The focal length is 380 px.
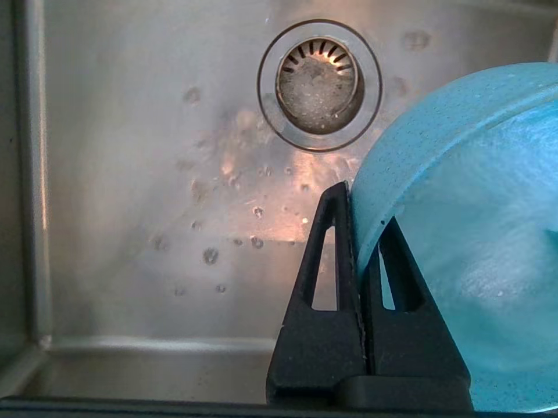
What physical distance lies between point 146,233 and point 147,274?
40mm

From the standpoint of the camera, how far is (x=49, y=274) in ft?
1.148

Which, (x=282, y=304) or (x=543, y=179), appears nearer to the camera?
(x=543, y=179)

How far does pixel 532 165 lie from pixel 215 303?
0.320 meters

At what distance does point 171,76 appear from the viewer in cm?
34.2

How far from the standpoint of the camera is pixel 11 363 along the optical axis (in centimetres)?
31.5

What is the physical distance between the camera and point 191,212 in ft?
1.214

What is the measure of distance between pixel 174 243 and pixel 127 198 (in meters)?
0.059

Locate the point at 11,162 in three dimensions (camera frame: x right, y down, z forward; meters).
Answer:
(-0.192, -0.034, 0.291)

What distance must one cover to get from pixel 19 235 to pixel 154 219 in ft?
0.332

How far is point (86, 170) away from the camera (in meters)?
0.344

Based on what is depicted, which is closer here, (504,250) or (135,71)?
(504,250)

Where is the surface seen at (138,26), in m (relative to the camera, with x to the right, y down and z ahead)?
(-0.116, -0.152, 0.327)

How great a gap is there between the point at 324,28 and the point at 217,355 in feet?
1.099

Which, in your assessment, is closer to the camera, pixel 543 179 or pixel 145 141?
pixel 543 179

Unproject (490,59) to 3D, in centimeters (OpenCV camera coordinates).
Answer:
(22.3, -15.8, 37.9)

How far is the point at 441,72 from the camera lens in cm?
37.5

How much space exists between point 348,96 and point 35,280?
12.87 inches

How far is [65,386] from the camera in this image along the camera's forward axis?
1.129 feet

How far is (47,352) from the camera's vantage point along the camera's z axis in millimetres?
365

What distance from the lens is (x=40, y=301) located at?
34.8 cm
